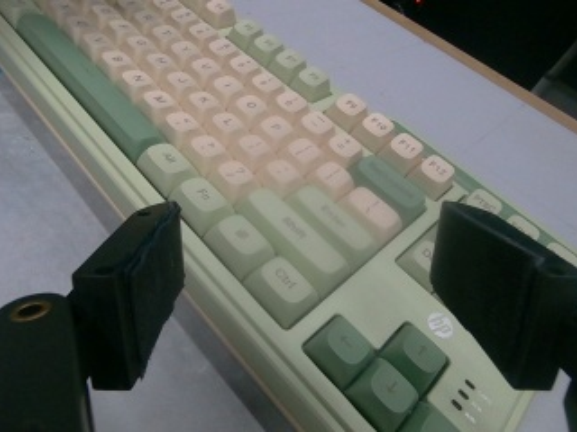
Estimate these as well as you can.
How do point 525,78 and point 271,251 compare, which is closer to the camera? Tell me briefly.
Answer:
Should be point 271,251.
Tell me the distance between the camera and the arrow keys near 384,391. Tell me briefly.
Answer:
121 mm.
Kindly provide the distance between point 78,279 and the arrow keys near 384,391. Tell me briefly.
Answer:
roughly 97 mm
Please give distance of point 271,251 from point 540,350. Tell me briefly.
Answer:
92 mm
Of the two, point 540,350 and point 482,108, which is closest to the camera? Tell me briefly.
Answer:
Looks like point 540,350.
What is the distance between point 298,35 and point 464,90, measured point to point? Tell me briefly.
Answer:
Somewhere around 159 mm.
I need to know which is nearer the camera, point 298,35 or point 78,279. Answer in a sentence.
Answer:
Point 78,279 is closer to the camera.
